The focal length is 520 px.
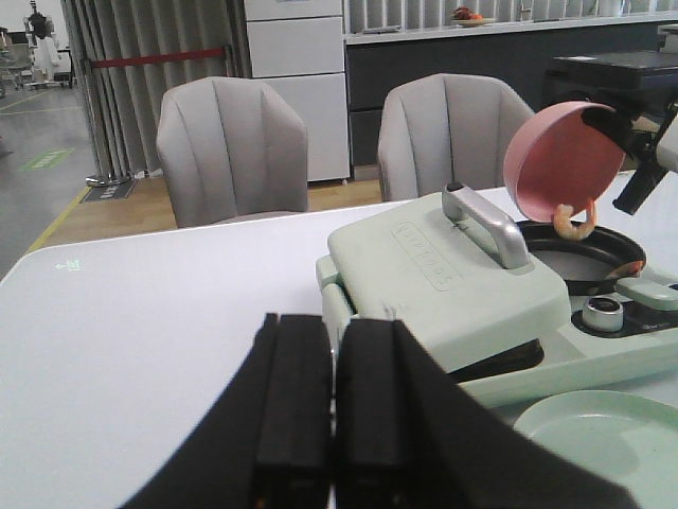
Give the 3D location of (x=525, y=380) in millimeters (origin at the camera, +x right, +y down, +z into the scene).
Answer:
(154, 124, 434)

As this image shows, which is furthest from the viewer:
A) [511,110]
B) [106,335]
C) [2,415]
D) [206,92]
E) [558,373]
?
[206,92]

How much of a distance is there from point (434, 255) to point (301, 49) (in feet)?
9.502

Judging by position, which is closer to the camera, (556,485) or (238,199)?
(556,485)

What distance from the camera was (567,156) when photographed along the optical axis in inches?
21.61

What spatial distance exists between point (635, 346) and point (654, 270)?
163 mm

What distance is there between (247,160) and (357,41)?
1.830 m

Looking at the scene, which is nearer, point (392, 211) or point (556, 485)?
point (556, 485)

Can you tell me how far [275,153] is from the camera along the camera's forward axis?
1.750 meters

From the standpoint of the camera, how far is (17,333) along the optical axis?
64.3 cm

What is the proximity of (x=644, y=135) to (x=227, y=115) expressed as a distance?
4.724 ft

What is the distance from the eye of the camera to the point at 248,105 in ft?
5.689

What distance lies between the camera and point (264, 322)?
108 millimetres

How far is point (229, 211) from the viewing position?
5.879 ft

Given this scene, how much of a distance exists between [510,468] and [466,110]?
1.482 metres

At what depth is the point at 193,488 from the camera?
6.2 cm

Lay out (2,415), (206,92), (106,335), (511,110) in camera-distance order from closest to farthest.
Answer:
(2,415)
(106,335)
(511,110)
(206,92)

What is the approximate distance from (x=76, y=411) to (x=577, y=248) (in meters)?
0.579

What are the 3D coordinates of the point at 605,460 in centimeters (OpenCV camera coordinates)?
(20.6, 17.8, 40.7)

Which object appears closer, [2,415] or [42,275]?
[2,415]

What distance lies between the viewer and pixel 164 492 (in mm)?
61

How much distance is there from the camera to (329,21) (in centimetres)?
310.6

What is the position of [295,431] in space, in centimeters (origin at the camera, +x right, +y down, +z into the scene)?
(-0.7, 2.9, 7.6)
